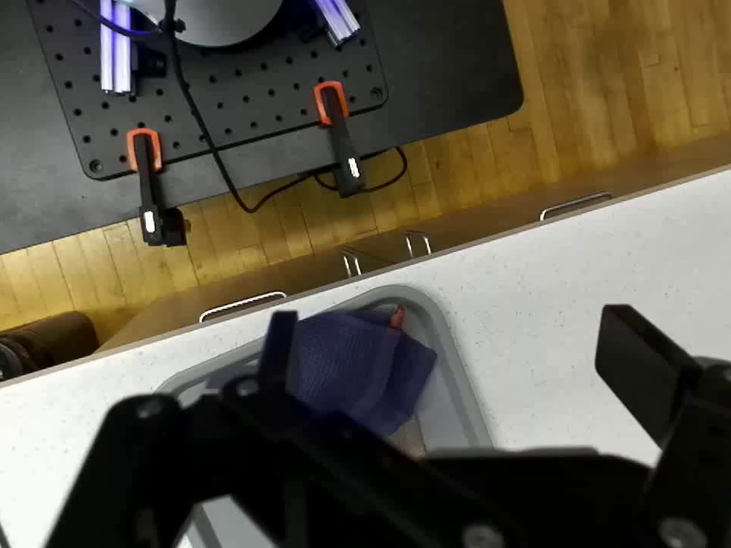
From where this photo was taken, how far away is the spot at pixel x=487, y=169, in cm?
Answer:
143.9 cm
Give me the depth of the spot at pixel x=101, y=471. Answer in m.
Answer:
0.088 m
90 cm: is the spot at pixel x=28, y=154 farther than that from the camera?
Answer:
no
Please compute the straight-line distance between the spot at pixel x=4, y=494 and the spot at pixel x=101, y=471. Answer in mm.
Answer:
524 mm
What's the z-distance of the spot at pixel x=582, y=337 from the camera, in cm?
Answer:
59.9 cm
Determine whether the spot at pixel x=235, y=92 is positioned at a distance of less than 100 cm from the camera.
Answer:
yes
